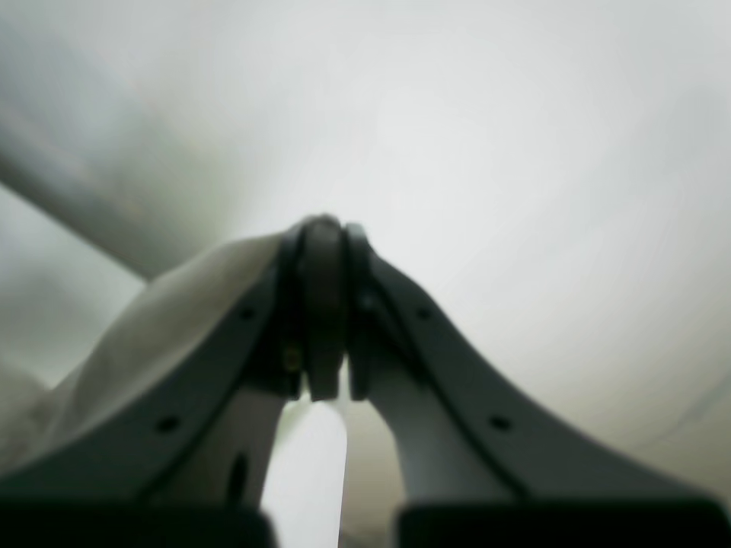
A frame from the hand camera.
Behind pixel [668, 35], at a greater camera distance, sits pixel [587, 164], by 62 millimeters.
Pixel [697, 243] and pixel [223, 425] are 547 millimeters apart.
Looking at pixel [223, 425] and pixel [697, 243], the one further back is pixel [697, 243].
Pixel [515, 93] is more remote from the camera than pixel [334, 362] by 280 millimeters.
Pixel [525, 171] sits 417 millimeters from the camera.
